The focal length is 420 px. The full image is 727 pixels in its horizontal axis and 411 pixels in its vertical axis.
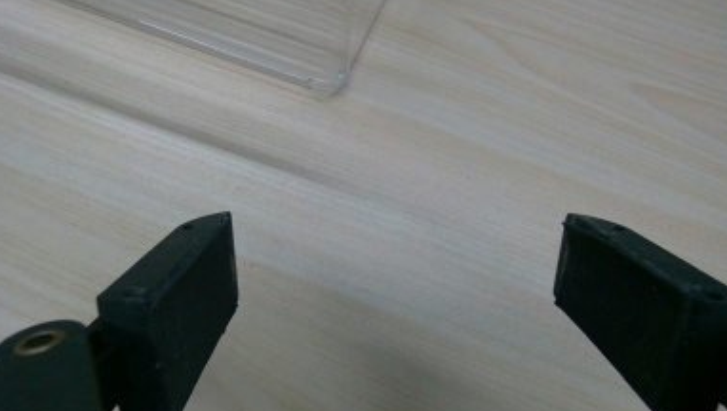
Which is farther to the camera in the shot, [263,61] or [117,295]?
[263,61]

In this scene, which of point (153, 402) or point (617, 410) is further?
point (617, 410)

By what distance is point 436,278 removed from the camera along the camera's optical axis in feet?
0.494

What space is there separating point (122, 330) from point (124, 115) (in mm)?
130

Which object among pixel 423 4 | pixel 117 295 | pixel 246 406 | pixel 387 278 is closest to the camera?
pixel 117 295

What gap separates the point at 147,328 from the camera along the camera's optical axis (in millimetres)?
62

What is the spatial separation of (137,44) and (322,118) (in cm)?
8.9

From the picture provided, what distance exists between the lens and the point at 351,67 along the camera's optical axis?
188mm

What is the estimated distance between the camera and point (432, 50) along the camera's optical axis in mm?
198

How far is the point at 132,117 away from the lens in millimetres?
164

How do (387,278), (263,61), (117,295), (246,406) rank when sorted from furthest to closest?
(263,61)
(387,278)
(246,406)
(117,295)

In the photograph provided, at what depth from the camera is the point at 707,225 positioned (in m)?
0.174

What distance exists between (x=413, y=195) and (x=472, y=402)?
76 mm

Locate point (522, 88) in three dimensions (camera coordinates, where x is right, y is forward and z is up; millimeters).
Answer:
(75, 195, 55)

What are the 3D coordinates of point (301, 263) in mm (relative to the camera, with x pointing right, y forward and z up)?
(-22, 147, -21)

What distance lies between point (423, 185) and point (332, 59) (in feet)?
0.240

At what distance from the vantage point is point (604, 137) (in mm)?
188

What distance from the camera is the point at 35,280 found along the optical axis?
134 mm

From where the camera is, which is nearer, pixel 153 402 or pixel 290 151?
pixel 153 402

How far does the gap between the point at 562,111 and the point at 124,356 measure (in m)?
0.194

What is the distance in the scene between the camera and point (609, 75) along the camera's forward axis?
20.5cm

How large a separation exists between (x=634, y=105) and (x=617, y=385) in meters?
0.131

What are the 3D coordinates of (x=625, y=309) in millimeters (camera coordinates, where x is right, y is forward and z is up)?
(50, 78, -20)
